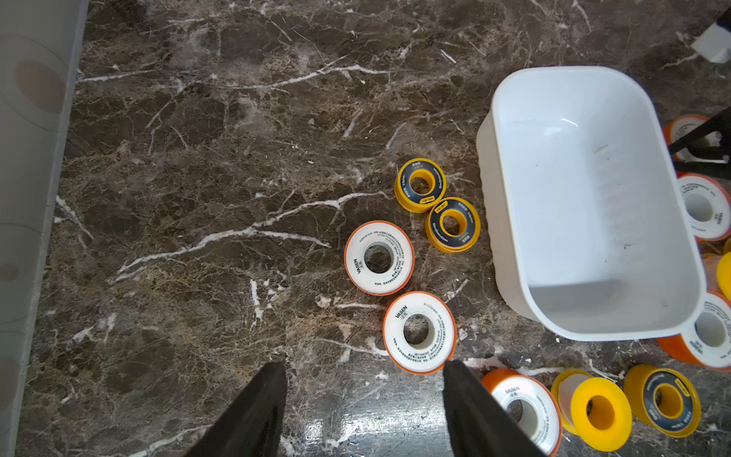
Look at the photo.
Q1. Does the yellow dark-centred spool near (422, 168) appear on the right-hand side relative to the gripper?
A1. yes

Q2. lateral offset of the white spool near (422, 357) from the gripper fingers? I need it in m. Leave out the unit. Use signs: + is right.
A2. 0.06

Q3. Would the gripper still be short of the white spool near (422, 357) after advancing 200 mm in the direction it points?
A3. no

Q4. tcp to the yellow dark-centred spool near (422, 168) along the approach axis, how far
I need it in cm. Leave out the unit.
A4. 22

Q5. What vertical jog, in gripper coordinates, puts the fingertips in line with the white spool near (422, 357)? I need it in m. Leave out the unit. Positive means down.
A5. 0.13

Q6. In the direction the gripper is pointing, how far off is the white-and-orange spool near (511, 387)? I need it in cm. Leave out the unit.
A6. 9

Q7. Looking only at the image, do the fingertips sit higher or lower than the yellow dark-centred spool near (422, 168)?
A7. lower

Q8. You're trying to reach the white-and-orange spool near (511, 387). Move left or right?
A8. right

